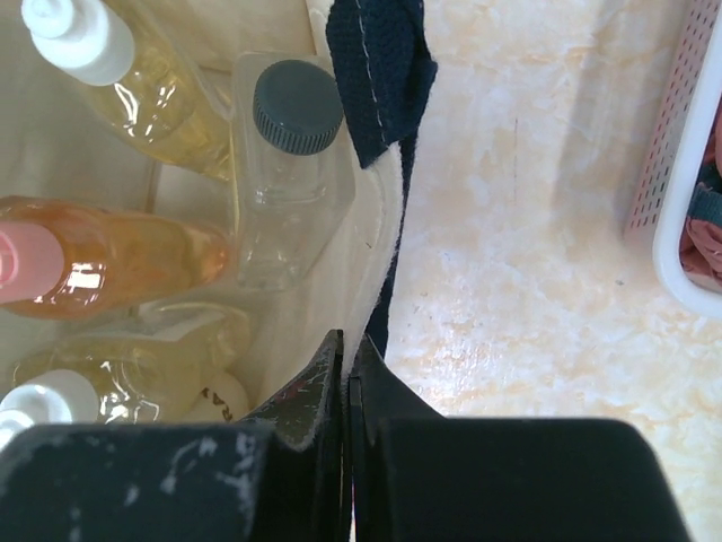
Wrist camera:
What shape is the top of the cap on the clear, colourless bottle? The top of the cap is round.
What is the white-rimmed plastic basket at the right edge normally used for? Holding or storing things
Find the distance between the dark cap near (x=297, y=103) and the camera. Answer in a sentence. The picture puts the dark cap near (x=297, y=103) at a depth of 0.168 m.
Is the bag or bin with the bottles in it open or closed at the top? It is open at the top.
